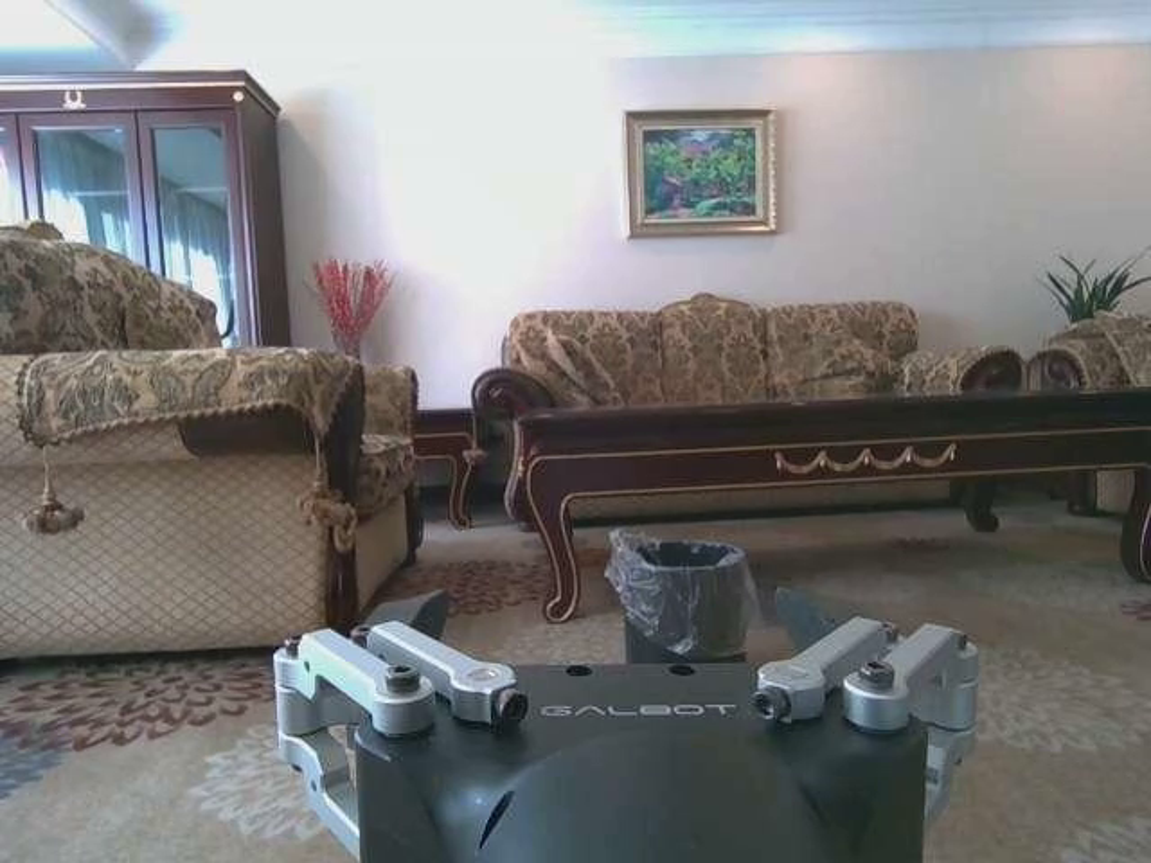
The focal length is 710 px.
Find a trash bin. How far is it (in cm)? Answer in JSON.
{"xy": [686, 592], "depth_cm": 119.2}
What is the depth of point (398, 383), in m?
2.315
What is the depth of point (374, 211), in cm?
369.8
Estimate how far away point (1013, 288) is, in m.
3.861
